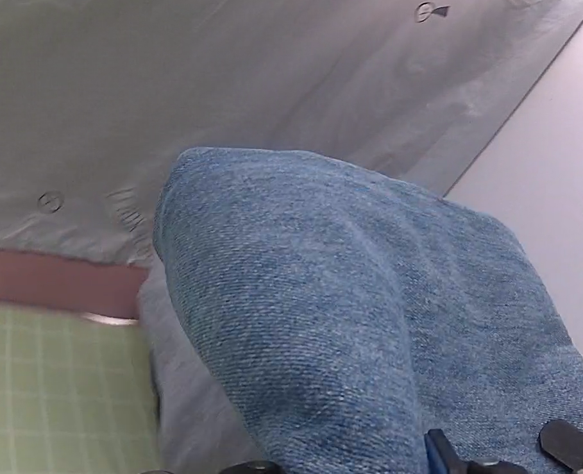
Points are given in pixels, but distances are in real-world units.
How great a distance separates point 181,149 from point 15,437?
1.121ft

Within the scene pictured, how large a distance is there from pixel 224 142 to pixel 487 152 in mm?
314

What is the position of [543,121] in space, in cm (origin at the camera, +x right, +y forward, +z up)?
(29.2, 50.9, 15.1)

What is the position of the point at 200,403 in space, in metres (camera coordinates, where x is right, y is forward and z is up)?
(-0.067, 0.323, -0.115)

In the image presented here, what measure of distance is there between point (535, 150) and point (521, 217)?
86mm

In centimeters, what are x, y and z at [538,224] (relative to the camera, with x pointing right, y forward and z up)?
(26.7, 47.7, 2.2)

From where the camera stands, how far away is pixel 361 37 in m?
0.491

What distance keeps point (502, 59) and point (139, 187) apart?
18.00 inches

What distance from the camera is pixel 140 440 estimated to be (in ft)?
1.478

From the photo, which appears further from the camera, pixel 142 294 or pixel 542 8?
pixel 542 8

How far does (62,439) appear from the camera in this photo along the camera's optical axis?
40.0 cm

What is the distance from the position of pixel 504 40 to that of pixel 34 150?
1.806 feet

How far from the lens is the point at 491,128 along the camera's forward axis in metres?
0.551

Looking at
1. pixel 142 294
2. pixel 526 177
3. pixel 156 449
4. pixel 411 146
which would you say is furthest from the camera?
pixel 411 146

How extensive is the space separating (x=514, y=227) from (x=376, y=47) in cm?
25.6

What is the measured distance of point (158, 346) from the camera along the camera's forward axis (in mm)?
351

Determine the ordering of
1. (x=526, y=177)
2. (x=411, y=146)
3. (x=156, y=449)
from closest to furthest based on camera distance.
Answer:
1. (x=156, y=449)
2. (x=526, y=177)
3. (x=411, y=146)

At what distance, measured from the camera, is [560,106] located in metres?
0.497

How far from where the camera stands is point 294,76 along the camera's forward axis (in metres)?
0.504

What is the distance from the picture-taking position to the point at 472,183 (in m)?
0.561

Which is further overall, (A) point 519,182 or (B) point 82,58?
(A) point 519,182

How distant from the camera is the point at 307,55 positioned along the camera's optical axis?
1.607ft

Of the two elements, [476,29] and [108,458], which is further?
[476,29]
